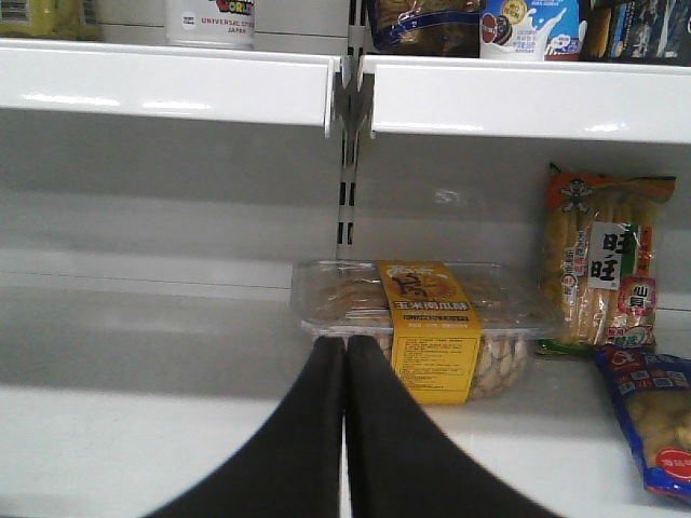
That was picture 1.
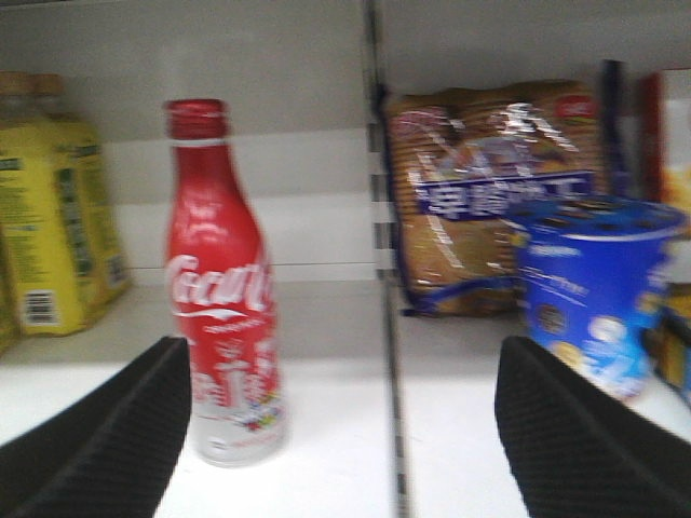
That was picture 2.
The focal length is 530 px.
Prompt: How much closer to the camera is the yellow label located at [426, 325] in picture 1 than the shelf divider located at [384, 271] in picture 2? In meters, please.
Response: 0.113 m.

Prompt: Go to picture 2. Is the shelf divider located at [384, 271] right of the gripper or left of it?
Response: Right.

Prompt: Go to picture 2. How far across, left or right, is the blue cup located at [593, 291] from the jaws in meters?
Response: Right 0.135 m.

